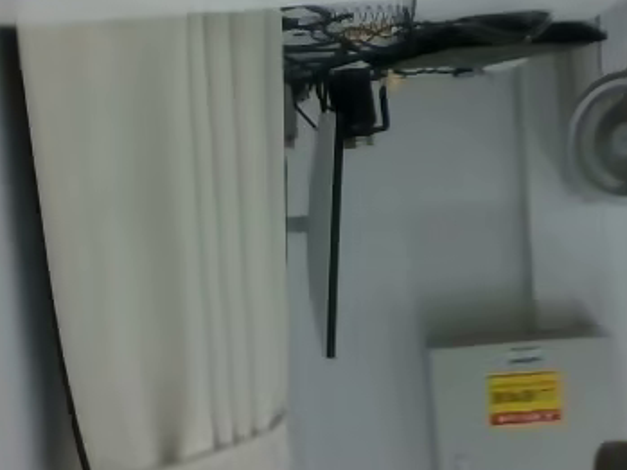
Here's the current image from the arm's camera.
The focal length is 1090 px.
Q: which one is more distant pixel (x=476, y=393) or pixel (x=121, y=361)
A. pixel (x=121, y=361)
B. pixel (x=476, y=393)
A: B
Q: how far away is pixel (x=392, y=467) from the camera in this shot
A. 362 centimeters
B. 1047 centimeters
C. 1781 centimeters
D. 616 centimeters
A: A
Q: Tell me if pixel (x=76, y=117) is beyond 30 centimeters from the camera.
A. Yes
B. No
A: A
